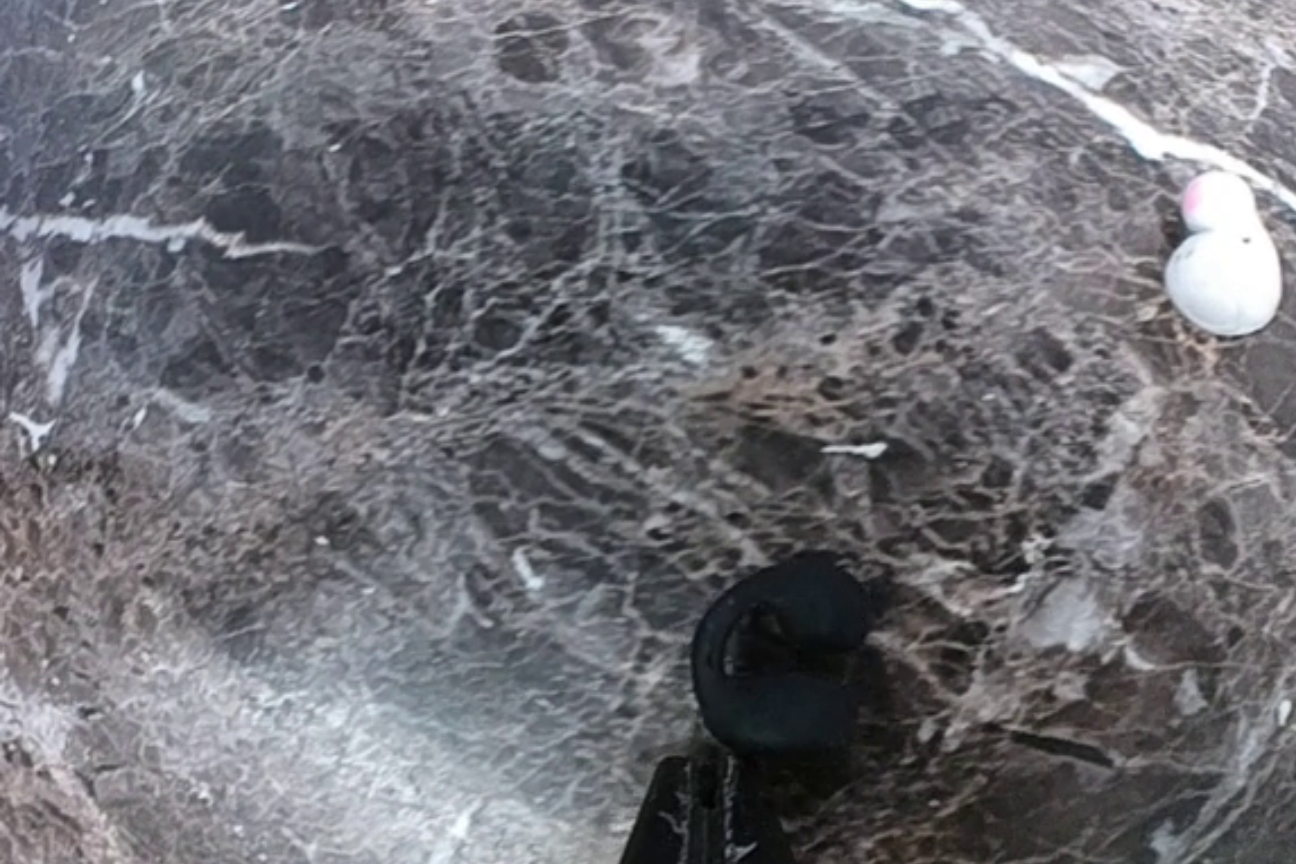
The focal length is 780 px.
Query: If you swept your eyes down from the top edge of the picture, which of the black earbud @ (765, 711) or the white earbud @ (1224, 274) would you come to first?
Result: the white earbud
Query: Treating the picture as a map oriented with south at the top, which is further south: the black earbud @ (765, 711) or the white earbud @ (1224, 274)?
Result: the white earbud
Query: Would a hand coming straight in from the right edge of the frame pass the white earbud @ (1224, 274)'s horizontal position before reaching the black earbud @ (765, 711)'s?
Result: yes
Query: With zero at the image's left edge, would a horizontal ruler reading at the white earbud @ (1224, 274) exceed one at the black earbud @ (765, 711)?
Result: yes
